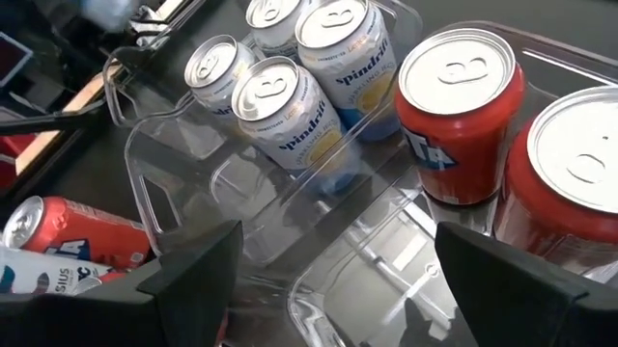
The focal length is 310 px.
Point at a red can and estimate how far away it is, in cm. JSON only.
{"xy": [462, 83], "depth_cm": 15.5}
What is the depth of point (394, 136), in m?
0.297
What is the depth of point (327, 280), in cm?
27.3
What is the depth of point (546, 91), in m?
0.186
